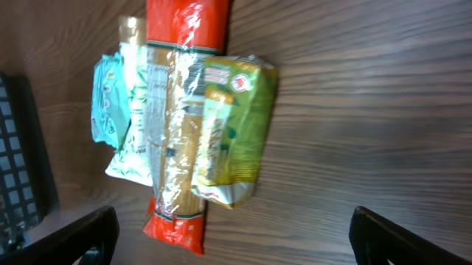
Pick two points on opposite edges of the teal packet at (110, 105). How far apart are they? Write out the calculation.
Actual size ≈ 11.2 cm
Edges: (110, 56), (110, 145)
Size in pixels = 145 - 56 = 89 px
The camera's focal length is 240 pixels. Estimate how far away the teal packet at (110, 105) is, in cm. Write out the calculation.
Depth = focal length * actual size / size in pixels = 240 * 11.2 / 89 = 30.2 cm
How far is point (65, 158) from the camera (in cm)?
49.4
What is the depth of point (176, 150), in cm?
24.2
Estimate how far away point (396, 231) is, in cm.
7.1
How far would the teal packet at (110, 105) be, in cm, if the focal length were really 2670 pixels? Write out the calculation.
Depth = focal length * actual size / size in pixels = 2670 * 11.2 / 89 = 336.0 cm
